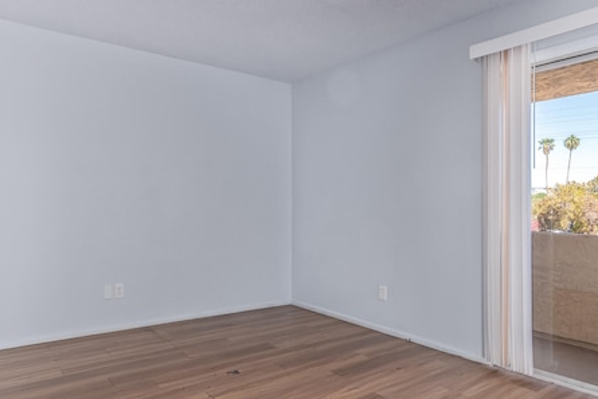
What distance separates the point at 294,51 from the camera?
412 centimetres

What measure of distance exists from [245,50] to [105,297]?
8.61ft

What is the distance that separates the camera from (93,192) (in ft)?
12.2

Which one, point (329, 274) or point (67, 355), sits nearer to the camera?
point (67, 355)

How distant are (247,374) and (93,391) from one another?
999mm

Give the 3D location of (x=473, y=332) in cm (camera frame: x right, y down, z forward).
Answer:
(131, 101, 338)

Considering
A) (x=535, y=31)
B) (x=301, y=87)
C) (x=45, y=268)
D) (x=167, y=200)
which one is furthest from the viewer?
(x=301, y=87)

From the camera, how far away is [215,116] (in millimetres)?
4548

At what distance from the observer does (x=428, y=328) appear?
146 inches

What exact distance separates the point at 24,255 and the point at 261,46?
2.72 m

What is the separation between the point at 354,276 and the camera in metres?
4.37

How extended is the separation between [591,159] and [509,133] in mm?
493

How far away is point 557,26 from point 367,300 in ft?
8.68

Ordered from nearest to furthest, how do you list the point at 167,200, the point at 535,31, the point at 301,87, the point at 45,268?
the point at 535,31, the point at 45,268, the point at 167,200, the point at 301,87

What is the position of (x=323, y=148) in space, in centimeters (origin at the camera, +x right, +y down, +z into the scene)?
(25, -55, 476)

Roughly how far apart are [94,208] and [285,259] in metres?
2.26

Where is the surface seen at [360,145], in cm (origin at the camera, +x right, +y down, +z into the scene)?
(59, -53, 432)

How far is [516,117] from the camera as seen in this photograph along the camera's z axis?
3067 mm

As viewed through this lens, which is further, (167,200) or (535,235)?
(167,200)

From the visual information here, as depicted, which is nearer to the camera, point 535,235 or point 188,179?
point 535,235

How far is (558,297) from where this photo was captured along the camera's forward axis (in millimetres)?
2991

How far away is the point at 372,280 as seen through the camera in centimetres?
418

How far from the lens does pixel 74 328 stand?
143 inches
